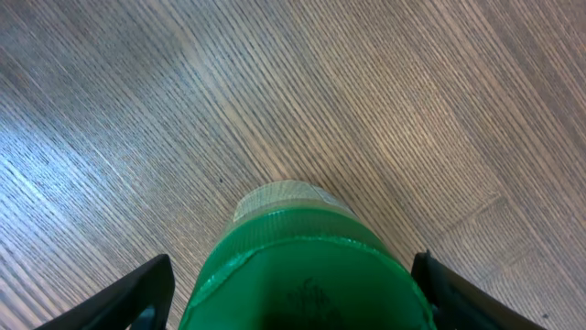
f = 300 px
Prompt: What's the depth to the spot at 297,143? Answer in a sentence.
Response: I'd estimate 15.2 cm.

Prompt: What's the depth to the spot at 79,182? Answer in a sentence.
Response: I'd estimate 14.6 cm.

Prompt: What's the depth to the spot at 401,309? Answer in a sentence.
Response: I'd estimate 7.1 cm.

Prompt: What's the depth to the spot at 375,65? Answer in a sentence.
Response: I'd estimate 15.2 cm.

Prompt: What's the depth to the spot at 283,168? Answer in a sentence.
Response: I'd estimate 15.3 cm.

